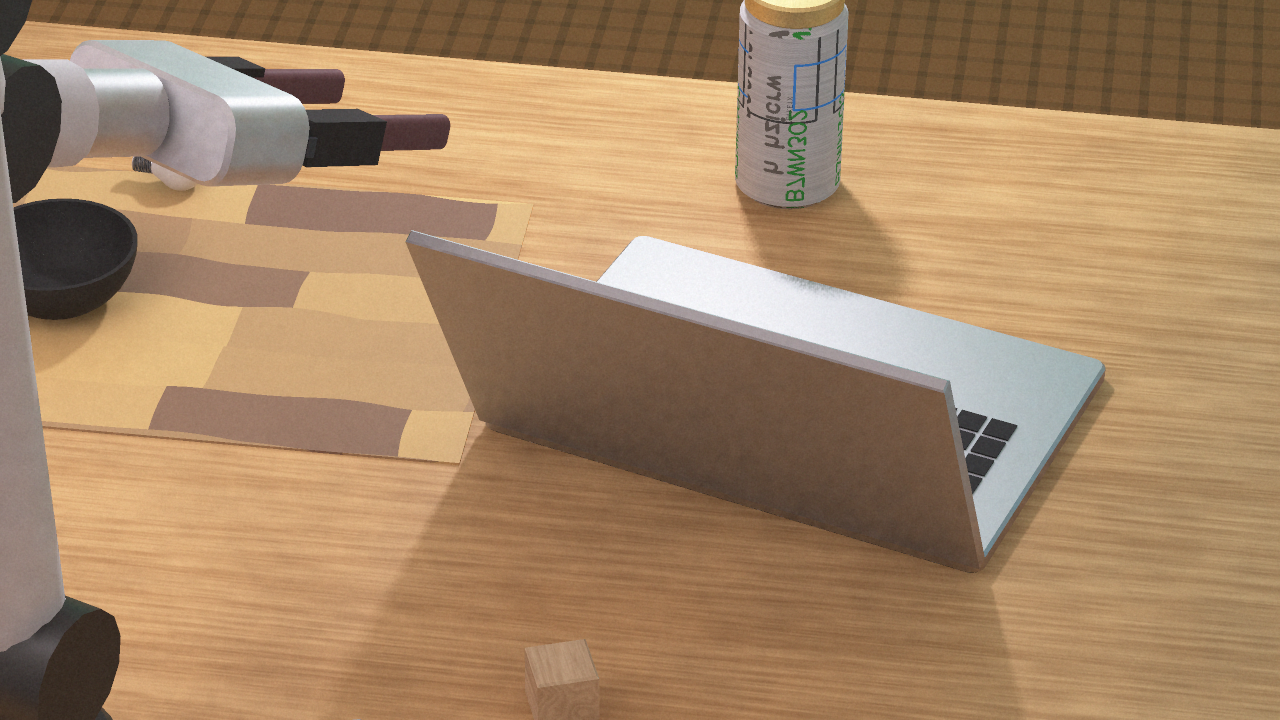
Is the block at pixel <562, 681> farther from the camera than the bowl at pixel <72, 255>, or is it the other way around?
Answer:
The bowl
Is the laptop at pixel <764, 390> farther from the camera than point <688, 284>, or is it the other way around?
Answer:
Point <688, 284>
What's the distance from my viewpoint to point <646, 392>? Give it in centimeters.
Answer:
204 centimetres
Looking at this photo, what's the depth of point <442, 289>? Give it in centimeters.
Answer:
203 centimetres
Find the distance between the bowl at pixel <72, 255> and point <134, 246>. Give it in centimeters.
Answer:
6 centimetres
